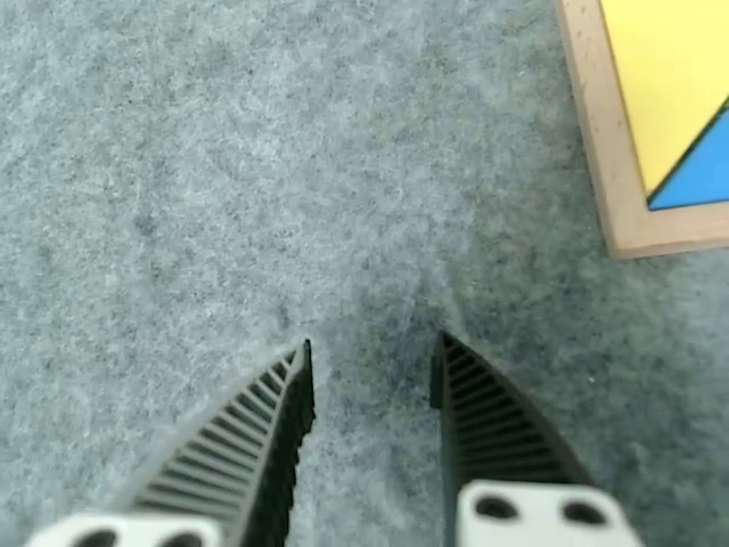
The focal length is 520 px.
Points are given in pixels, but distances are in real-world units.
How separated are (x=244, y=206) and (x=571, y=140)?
0.325ft

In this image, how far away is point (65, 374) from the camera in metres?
0.17

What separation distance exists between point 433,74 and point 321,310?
0.259 ft

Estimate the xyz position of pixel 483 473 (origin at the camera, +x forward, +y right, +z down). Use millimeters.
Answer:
(88, 22, 34)

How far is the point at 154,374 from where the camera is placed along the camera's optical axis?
0.16 metres

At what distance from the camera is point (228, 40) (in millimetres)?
170

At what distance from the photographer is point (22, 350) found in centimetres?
17.0

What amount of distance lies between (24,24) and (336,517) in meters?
0.20

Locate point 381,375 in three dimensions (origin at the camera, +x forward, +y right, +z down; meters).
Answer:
(0.151, 0.008, 0.031)

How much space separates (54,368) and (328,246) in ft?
0.32

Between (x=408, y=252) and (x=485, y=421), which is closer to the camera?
(x=485, y=421)

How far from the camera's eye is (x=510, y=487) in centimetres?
7.7

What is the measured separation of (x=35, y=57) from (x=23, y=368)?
0.11 metres

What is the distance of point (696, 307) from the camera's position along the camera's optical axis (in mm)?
139

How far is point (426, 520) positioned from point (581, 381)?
5.7 cm

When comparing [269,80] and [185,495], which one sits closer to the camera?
[185,495]

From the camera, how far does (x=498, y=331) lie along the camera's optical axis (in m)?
0.15

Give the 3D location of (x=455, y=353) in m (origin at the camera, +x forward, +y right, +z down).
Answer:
(0.119, 0.023, 0.019)

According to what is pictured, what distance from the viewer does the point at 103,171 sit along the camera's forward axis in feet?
0.56

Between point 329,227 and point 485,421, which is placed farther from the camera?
point 329,227

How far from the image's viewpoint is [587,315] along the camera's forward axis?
143 millimetres
